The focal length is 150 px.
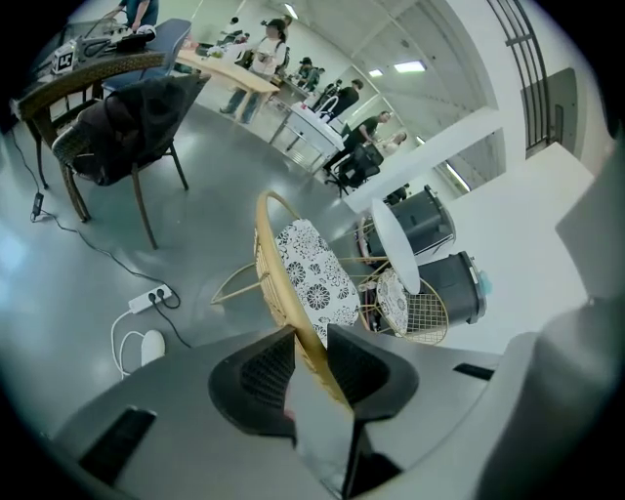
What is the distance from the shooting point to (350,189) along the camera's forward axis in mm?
2817

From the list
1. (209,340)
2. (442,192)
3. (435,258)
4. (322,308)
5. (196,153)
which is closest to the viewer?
(322,308)

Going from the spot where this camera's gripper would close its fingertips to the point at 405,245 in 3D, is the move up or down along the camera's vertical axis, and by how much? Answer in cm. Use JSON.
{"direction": "up", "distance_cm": 8.3}

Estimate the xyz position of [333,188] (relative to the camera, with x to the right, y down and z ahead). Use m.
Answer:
(0.386, -1.149, 2.593)

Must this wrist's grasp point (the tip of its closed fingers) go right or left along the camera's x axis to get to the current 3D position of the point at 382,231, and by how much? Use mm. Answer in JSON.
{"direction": "right", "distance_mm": 256}

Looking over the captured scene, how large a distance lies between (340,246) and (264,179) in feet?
3.246

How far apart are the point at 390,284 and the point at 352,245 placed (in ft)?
2.897

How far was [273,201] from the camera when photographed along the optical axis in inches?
46.09

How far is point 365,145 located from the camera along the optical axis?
1933 mm

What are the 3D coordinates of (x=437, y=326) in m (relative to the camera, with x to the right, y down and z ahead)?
(0.838, 0.513, 0.752)

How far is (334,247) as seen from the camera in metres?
1.458

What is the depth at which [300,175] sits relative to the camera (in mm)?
1601

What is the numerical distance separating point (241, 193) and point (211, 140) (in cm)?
67.2

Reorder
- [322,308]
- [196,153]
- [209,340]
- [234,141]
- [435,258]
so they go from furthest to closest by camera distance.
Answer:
[435,258]
[234,141]
[196,153]
[209,340]
[322,308]

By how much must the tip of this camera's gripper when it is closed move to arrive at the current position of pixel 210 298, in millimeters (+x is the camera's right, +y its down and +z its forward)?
(-512, 182, 514)

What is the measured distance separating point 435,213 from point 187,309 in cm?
201.3

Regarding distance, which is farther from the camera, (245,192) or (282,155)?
(282,155)

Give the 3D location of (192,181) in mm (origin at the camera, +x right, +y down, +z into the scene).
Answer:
(-788, -460, 759)

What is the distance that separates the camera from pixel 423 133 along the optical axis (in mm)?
3632

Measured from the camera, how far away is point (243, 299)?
0.733 metres

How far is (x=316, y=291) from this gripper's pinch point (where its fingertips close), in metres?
0.370

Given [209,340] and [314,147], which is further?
[314,147]

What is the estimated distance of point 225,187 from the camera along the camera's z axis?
2.982ft

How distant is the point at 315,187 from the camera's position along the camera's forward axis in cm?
170.9

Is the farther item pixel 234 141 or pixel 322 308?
pixel 234 141

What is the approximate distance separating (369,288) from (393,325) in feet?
2.580

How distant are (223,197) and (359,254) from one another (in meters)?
1.516
